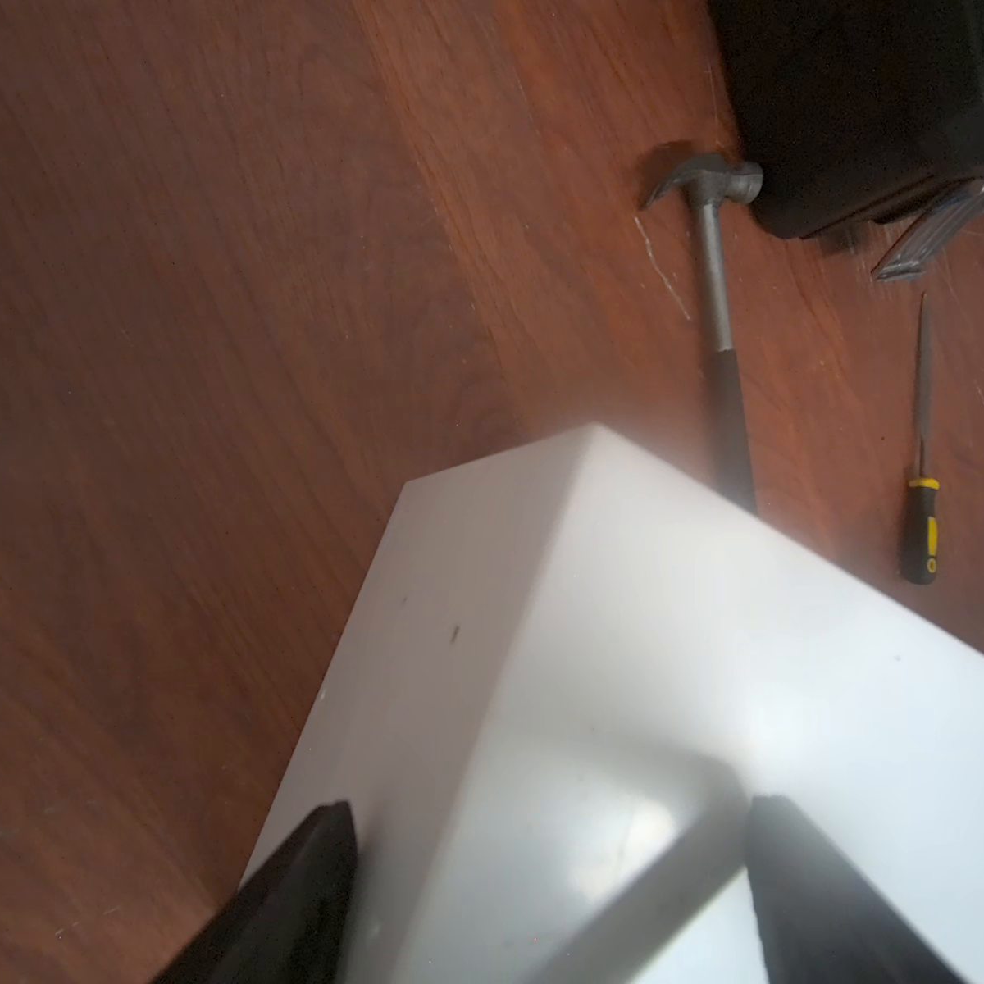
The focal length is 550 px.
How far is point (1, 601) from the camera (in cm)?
16.0
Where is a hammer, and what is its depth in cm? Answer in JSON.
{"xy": [711, 182], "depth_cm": 25.8}
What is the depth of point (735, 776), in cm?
9.8
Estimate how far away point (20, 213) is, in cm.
16.2
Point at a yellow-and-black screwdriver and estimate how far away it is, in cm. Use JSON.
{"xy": [919, 538], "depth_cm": 33.5}
